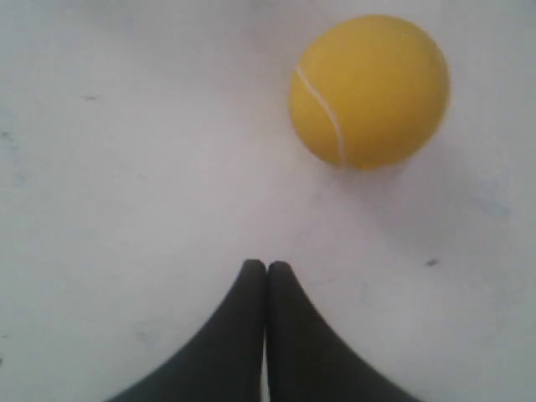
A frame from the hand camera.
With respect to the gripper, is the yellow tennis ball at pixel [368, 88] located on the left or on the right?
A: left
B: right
B
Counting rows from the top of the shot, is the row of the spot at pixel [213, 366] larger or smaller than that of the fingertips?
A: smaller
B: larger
B
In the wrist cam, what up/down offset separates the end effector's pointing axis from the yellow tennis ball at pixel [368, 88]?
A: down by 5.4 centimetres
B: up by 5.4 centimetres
B
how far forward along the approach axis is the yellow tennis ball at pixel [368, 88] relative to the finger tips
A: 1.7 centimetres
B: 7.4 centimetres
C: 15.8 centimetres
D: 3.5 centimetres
D
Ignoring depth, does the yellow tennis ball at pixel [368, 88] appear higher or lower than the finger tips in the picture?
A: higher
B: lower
A
